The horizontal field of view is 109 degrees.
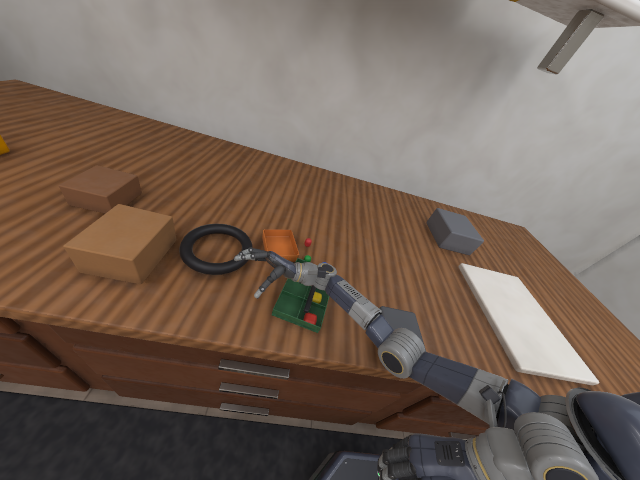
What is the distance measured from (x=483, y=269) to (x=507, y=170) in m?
1.412

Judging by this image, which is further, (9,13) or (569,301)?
(9,13)

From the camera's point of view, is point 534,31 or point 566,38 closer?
point 566,38

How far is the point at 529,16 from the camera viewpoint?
1463 millimetres

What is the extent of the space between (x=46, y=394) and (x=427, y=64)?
2.985 meters

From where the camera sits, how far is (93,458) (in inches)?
40.97

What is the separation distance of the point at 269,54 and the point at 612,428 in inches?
86.70

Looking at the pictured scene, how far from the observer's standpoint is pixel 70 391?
3.891ft

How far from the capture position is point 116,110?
1.531 metres

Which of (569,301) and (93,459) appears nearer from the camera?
(93,459)

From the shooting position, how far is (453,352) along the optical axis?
0.873 metres

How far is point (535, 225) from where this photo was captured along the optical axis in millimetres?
2496

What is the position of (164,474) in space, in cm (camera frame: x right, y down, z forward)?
(-71.7, 108.2, 106.3)

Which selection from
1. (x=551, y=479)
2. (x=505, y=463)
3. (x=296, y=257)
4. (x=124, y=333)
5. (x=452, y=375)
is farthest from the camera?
(x=296, y=257)

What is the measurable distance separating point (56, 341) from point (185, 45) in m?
1.923

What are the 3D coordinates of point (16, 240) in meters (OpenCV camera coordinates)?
(-0.960, 0.002, 0.729)

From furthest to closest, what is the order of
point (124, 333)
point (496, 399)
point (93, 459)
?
point (93, 459)
point (124, 333)
point (496, 399)

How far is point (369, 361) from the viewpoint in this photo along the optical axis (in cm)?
75.8

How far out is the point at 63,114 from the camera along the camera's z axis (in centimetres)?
132.3

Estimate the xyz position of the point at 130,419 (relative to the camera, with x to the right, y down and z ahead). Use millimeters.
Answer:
(-955, 905, 1161)

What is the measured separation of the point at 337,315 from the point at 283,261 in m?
0.328

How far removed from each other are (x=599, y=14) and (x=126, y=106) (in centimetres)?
298.9

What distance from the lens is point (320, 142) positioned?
6.658 ft
